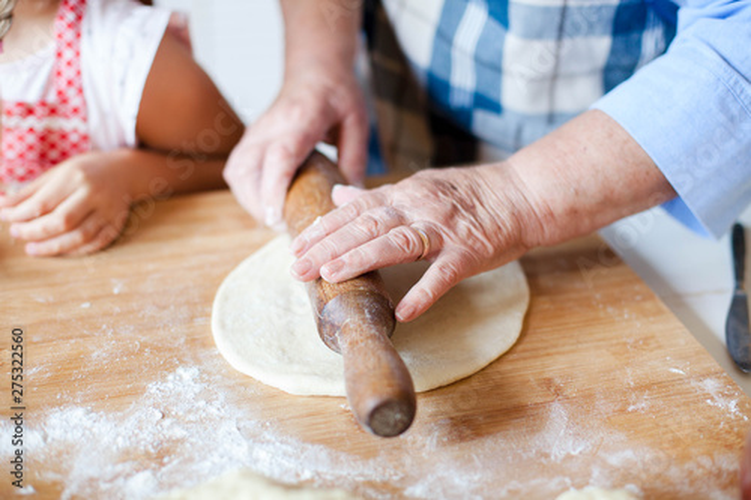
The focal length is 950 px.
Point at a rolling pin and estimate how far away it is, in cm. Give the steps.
Position in the image: (353, 317)
Edges: (302, 167), (395, 434)
Span in the image = sqrt((395 - 302)^2 + (434 - 167)^2) = 283 px
Actual span: about 20.3 cm
Distance from the camera = focal length * actual span / span in the image = 950 * 20.3 / 283 = 68.1 cm
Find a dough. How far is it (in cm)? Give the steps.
Position in the image: (311, 368)
Edges: (212, 326), (521, 323)
Span in the image = sqrt((521 - 212)^2 + (326 - 323)^2) = 309 px
Actual span: about 25.8 cm
Distance from the camera = focal length * actual span / span in the image = 950 * 25.8 / 309 = 79.3 cm
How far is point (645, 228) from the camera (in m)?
1.007
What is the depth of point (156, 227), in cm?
94.1
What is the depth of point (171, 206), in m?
0.980
